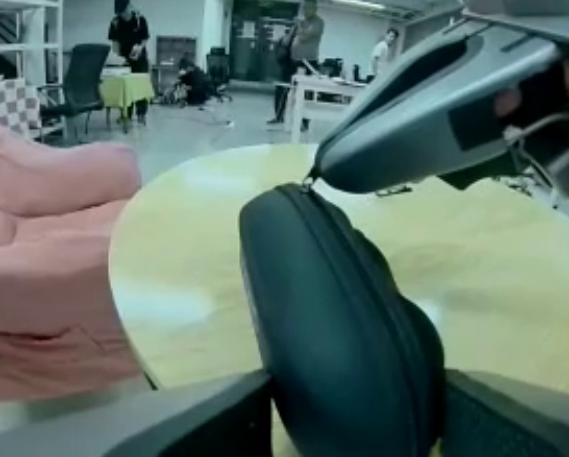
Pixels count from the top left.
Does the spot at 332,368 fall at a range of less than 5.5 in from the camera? yes
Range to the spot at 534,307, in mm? Roughly 193 mm.
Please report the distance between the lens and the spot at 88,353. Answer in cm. 57.9 cm, roughly.
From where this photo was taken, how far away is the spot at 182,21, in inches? Its depth is about 202.7 in.
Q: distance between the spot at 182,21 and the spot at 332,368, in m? Around 6.597 m.
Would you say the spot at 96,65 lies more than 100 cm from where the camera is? yes
